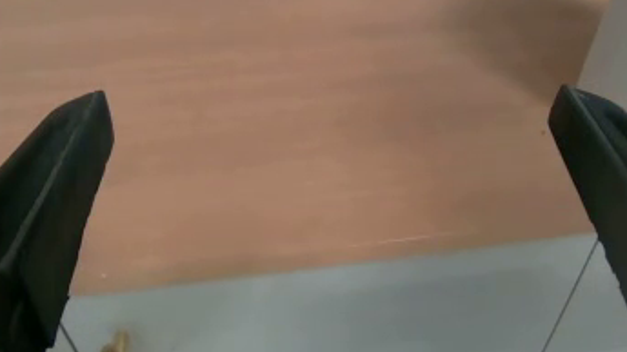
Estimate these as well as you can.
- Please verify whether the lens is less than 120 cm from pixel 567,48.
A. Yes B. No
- A
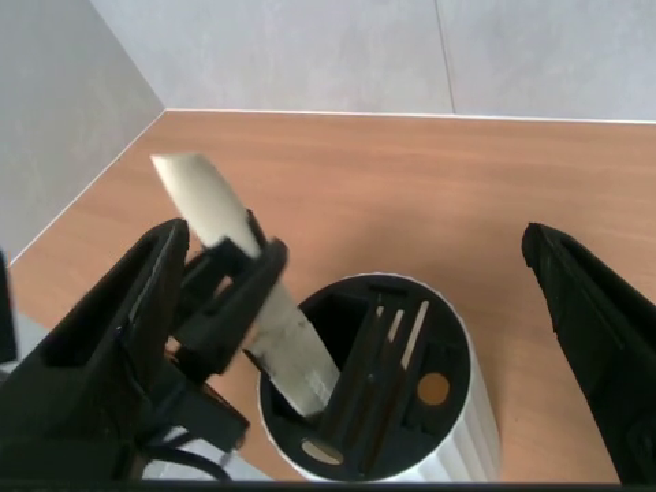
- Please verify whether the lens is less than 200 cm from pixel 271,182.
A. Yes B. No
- A
